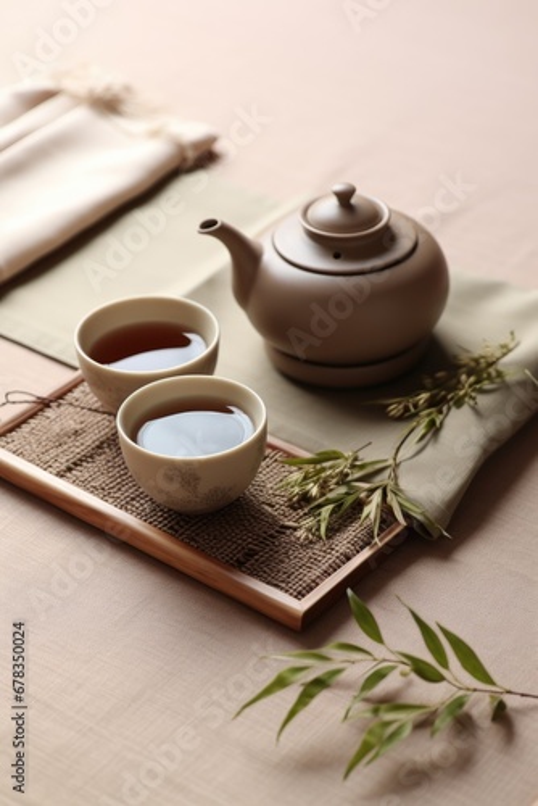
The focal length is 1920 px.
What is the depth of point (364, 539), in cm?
103.8
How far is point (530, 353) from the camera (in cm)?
116.8
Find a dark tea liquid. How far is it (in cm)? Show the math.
Pixel: (147, 347)
Opposite edges: (91, 350), (205, 342)
Size in the image = √((205 - 91)² + (350 - 342)²) = 114 px
Physical size ≈ 6.7 cm
Depth = focal length × physical size / size in the image = 1920 × 6.7 / 114 = 112.8 cm
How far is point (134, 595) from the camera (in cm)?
101.8
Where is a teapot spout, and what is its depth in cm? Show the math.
Pixel: (237, 253)
Opposite edges: (215, 218), (247, 303)
Size in the image = √((247 - 215)² + (303 - 218)²) = 91 px
Physical size ≈ 5.5 cm
Depth = focal length × physical size / size in the image = 1920 × 5.5 / 91 = 116.0 cm
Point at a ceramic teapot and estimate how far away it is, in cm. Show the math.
Pixel: (340, 289)
Opposite edges: (198, 231), (440, 311)
Size in the image = √((440 - 198)² + (311 - 231)²) = 255 px
Physical size ≈ 15.0 cm
Depth = focal length × physical size / size in the image = 1920 × 15.0 / 255 = 112.9 cm
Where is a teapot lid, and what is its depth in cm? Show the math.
Pixel: (345, 234)
Opposite edges: (273, 236), (416, 232)
Size in the image = √((416 - 273)² + (236 - 232)²) = 143 px
Physical size ≈ 8.4 cm
Depth = focal length × physical size / size in the image = 1920 × 8.4 / 143 = 112.8 cm
